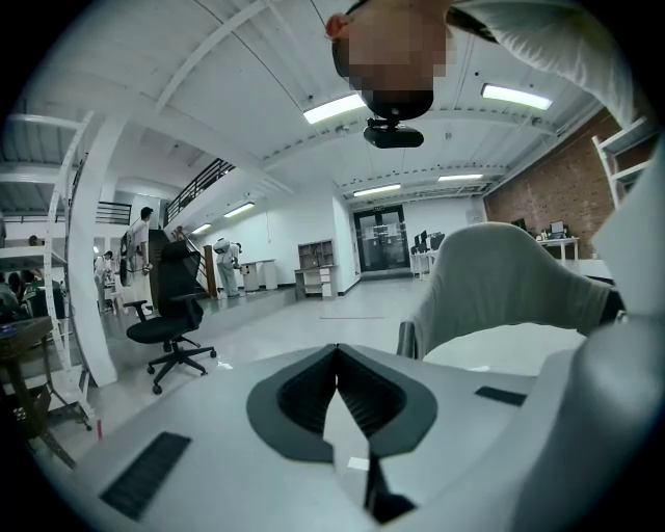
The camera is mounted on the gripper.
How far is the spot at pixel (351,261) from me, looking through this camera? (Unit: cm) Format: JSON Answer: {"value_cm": 442.9}
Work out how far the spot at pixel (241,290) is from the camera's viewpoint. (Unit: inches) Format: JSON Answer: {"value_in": 164.9}
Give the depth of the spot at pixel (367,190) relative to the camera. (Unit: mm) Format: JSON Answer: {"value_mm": 3598}
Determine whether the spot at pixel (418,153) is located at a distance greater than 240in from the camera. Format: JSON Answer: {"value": false}
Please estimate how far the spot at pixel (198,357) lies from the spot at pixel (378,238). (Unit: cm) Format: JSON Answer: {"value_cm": 501.4}
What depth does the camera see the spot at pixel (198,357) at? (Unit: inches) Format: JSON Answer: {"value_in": 40.1}
